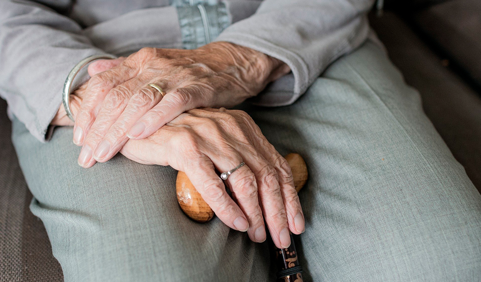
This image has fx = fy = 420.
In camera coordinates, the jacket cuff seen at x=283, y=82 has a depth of forty-four centimetres.
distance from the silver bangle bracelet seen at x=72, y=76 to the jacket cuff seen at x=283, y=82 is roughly twenty-one centimetres
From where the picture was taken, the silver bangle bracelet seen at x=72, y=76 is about thirty-seven centimetres away.
